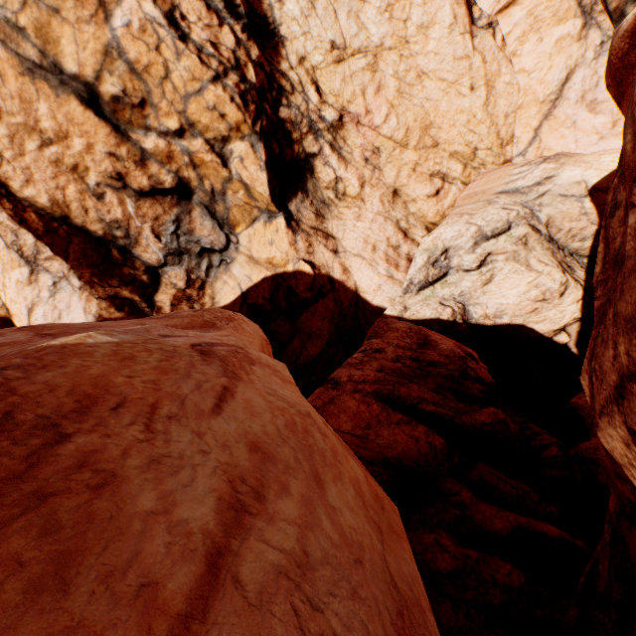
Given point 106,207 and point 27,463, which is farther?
point 106,207

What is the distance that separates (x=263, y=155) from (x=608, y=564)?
1579 centimetres

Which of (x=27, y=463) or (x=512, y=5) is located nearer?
(x=27, y=463)

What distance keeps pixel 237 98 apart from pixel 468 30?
11.9m

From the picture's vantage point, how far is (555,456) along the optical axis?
10.3m

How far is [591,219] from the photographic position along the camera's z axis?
11.8 m

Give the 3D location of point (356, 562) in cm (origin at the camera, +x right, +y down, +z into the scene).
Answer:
(20, 125, 162)

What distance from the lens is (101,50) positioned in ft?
38.1

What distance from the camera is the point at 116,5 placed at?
11.2 m

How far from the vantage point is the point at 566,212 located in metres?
11.9

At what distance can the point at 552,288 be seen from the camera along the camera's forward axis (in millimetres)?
11953

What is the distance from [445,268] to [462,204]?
9.88ft

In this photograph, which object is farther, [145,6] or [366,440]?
[145,6]

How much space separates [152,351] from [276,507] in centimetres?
157

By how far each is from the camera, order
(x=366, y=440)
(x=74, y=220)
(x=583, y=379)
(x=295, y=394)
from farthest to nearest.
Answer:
1. (x=74, y=220)
2. (x=366, y=440)
3. (x=583, y=379)
4. (x=295, y=394)

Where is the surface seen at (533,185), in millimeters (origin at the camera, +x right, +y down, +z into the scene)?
(8378, -5166, 12383)

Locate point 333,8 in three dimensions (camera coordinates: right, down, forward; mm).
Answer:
(711, -14282, 14672)

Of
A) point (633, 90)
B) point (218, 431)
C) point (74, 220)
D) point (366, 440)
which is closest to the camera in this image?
point (218, 431)

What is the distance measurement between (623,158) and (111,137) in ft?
54.0

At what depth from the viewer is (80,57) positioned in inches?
459

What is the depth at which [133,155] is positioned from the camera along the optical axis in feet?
45.1

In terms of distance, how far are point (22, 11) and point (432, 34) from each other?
16.5 meters

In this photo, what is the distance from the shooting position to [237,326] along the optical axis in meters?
7.71
